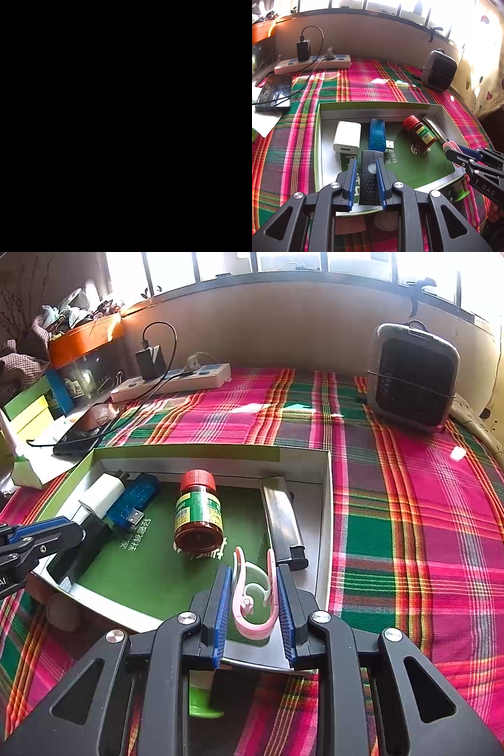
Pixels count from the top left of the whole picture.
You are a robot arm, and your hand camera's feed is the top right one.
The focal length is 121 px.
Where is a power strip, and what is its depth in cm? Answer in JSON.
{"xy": [315, 63], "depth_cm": 29.9}
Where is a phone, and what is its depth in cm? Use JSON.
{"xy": [274, 93], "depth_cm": 18.9}
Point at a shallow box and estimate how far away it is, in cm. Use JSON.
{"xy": [377, 106], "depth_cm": 19.0}
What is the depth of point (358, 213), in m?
0.084
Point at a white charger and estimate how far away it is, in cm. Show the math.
Position in the image: (347, 137)
Edge pixels: (345, 153), (350, 121)
Apparent size = √((350 − 345)² + (153 − 121)²) = 32 px
Physical size ≈ 4.3 cm
Depth = focal length × physical size / apparent size = 121 × 4.3 / 32 = 16.3 cm
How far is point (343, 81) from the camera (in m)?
0.271
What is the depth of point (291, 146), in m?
0.151
